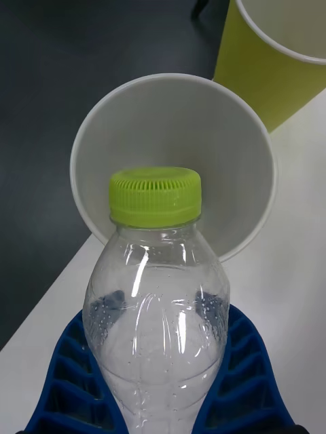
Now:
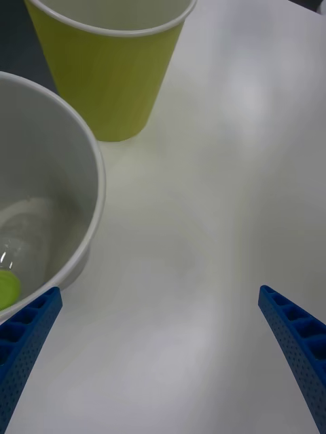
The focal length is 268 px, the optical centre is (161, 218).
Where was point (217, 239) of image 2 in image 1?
[315, 250]
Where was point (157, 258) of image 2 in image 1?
[256, 250]
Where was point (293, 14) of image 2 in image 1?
out of view
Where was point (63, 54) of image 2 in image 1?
[248, 64]
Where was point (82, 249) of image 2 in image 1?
[250, 239]
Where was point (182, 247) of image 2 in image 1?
[281, 248]
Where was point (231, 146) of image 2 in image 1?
out of view
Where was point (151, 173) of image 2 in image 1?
hidden
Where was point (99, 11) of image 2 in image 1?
[276, 14]
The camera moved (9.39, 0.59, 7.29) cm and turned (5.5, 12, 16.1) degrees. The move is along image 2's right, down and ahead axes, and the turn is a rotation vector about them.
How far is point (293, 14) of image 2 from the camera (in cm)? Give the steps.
In image 1: out of view, so can't triangulate
Depth by eye ≈ 70.6 cm
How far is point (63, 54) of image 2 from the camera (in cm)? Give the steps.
In image 1: (248, 64)
Lens distortion: small
Without the rotation = (248, 64) rotated by (-5.5, -12, -16.1) degrees = (149, 91)
Parallax in x = 149 - 63 = 86 px
Pixels from centre = 149 - 161 = -12 px
Depth = (focal length * move right - pixels from centre * move ahead) / parallax = (268 * 9.39 - (-12) * 7.29) / 86 = (2516.52 - (-87.48)) / 86 = 2604 / 86 = 30.3 cm
